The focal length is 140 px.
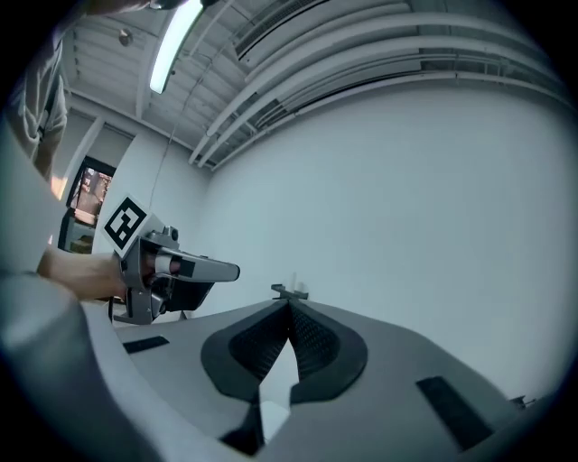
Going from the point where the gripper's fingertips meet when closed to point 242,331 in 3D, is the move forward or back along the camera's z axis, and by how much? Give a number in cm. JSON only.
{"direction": "back", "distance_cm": 4.9}

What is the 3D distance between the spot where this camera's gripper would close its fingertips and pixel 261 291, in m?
0.795

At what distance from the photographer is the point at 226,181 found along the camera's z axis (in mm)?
1681

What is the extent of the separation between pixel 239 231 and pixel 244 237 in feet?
0.334

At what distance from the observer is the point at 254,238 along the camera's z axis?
0.986 m

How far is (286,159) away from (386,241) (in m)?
0.909

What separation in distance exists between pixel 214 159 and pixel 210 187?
58.2 centimetres

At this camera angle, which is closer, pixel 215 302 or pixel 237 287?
pixel 237 287

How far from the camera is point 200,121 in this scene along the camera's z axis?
4.507ft

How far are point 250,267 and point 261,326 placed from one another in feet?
3.012

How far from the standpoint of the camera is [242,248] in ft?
3.434

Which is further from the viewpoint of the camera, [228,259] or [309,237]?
[228,259]

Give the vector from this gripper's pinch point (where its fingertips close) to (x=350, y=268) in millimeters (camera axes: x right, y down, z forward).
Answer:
(269, 101, 439)

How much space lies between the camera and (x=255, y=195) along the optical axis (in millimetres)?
1131

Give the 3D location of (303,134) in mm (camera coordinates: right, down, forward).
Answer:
(116, -796, 967)

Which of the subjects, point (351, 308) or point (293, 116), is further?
point (293, 116)

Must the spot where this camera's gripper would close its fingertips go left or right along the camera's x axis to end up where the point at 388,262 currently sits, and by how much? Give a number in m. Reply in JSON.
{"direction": "right", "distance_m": 0.395}

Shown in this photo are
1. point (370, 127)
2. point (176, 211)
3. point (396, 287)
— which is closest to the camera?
point (396, 287)

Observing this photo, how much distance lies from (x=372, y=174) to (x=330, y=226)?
1.097 feet

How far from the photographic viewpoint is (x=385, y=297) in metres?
0.433

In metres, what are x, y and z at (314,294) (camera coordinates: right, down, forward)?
(0.119, 0.296, 0.611)

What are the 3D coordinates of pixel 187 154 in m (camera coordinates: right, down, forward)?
(-1.851, -1.413, 1.929)

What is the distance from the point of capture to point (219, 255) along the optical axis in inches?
49.34

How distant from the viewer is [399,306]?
0.391 m

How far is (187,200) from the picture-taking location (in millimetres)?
2010

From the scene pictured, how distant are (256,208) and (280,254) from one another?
18.64 inches

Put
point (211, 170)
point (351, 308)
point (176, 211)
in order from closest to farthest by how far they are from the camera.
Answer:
1. point (351, 308)
2. point (176, 211)
3. point (211, 170)
